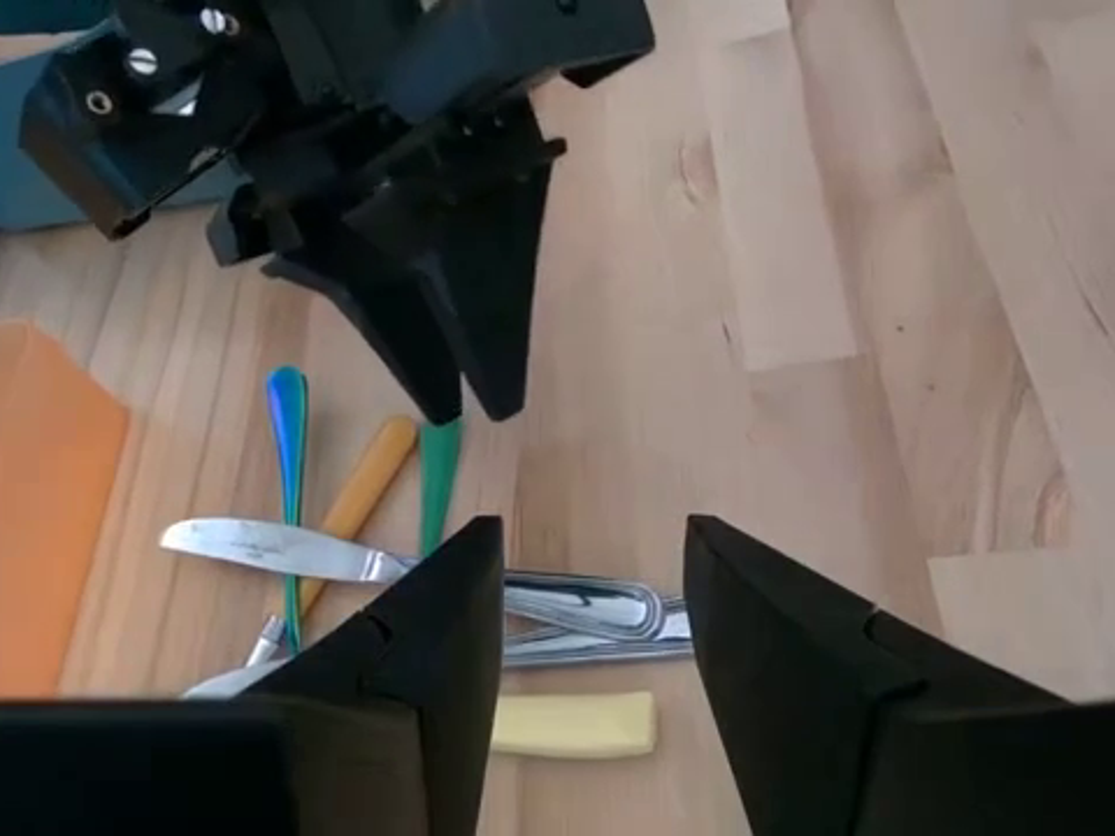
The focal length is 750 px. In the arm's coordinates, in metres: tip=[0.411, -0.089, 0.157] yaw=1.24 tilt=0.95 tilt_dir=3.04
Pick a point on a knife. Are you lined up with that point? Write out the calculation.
Knife: at (607, 607)
Spot straight below the gripper: (710, 742)
Error right in the image ~ -0.029 m
Error up in the image ~ 0.044 m
Image right, in the arm's axes = (cos(yaw), sin(yaw)) = (cos(1.24), sin(1.24)) = (0.325, 0.946)
Image up, in the arm's axes = (-sin(yaw), cos(yaw)) = (-0.946, 0.325)
Move = error right * image right + error up * image up = -0.029 * (0.325, 0.946) + 0.044 * (-0.946, 0.325) = (-0.051, -0.013) m
Target = tip + move = (0.411, -0.089) + (-0.051, -0.013) = (0.360, -0.102) m
Length of the move = sqrt((-0.051)**2 + (-0.013)**2) = 0.053 m
Lined up (within 0.02 m)? 0.053 >= 0.02, so no
